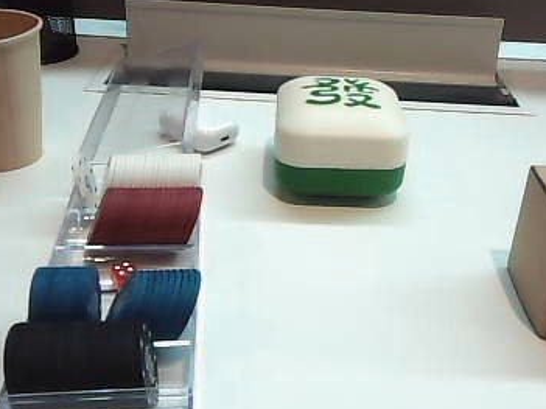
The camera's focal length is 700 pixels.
Operator: How far off is the white-and-green case at <339, 139> from whoever took this picture in inches? Return JSON.
Robot: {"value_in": 17.0}
Operator: Which has the larger depth value, the spot at <252, 174> or the spot at <399, 28>? Return JSON.
Robot: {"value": "spot at <399, 28>"}
Operator: Ranking the spot at <254, 370> and the spot at <327, 14> by distance from the camera, which comes out farther? Return JSON.
Robot: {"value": "spot at <327, 14>"}
Operator: Compute the depth of the spot at <430, 258> in camera coordinates. Answer in inches. Return JSON.
Robot: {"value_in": 16.2}
Operator: Camera distance of the spot at <3, 66> in inches? Return JSON.
Robot: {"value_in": 17.4}
Operator: Report the depth value at the spot at <436, 173>. Answer in inches. Return JSON.
Robot: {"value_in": 19.9}
